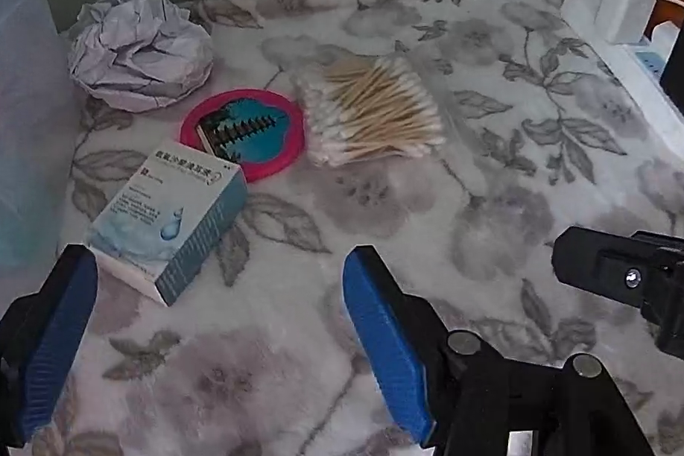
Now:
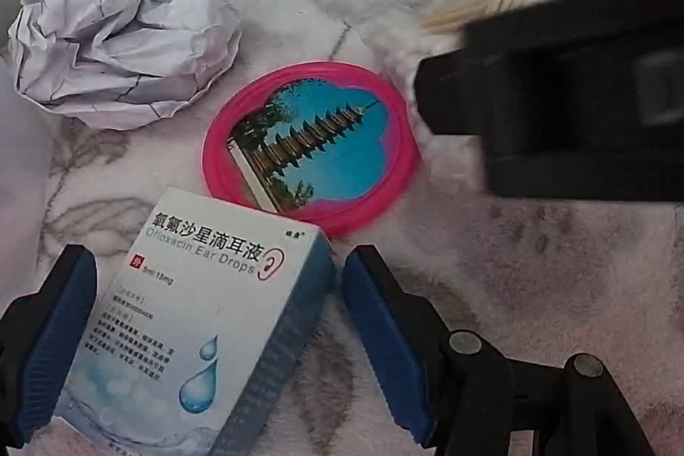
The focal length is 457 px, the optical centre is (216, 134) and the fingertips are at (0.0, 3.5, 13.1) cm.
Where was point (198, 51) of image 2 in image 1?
[188, 71]
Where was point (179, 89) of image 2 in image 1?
[172, 91]
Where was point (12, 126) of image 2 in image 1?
[57, 97]
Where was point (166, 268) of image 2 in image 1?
[160, 176]
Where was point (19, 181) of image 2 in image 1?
[58, 132]
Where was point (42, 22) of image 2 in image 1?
[101, 37]
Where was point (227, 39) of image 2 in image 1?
[205, 66]
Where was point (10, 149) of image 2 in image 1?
[53, 112]
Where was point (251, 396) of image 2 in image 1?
[196, 238]
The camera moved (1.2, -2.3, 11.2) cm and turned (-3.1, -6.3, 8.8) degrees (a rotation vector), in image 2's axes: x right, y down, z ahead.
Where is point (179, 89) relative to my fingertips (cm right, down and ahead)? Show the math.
In image 1: (172, 91)
Lens distortion: small
Corrected for the turn = (172, 91) rotated by (3.1, 6.3, -8.8) degrees = (214, 70)
Disparity in x = 214 − 179 = 35 px
Pixels from centre = 214 − 216 = -2 px
Depth = (focal length × move right − pixels from centre × move ahead) / disparity = (457 × 1.2 − (-2) × 11.2) / 35 = (548.4 − (-22.4)) / 35 = 570.8 / 35 = 16.3 cm
Right of the camera = (x − centre x) × depth / focal length = (179 − 216) × 16.3 / 457 = -1.3 cm
Down from the camera = (y − centre y) × depth / focal length = (89 − 134) × 16.3 / 457 = -1.6 cm
Offset = (right, down, depth) − fingertips = (-1.3, -1.6, 16.3) − (0.0, 3.5, 13.1) = (-1.3, -5.1, 3.2) cm
Between the fingers? no
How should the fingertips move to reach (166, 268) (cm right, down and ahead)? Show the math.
In image 1: (160, 176)
Lens distortion: small
Corrected for the turn = (160, 176) rotated by (3.1, 6.3, -8.8) degrees = (216, 155)
Disparity in y = 155 − 268 = -113 px
Pixels from centre = 155 − 134 = 21 px
Depth = (focal length × move down − pixels from centre × move ahead) / disparity = (457 × (-2.3) − 21 × 11.2) / (-113) = (-1051.1 − 235.2) / (-113) = -1286.3 / (-113) = 11.4 cm
Right of the camera = (x − centre x) × depth / focal length = (166 − 216) × 11.4 / 457 = -1.2 cm
Down from the camera = (y − centre y) × depth / focal length = (268 − 134) × 11.4 / 457 = 3.3 cm
Offset = (right, down, depth) − fingertips = (-1.2, 3.3, 11.4) − (0.0, 3.5, 13.1) = (-1.2, -0.2, -1.7) cm
Between the fingers? yes
